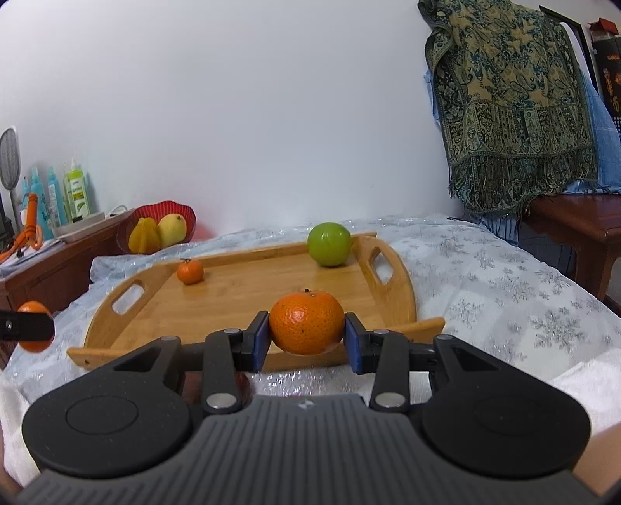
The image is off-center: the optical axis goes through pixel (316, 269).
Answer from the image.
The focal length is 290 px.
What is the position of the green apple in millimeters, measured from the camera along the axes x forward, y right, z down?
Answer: (369, 27, -9)
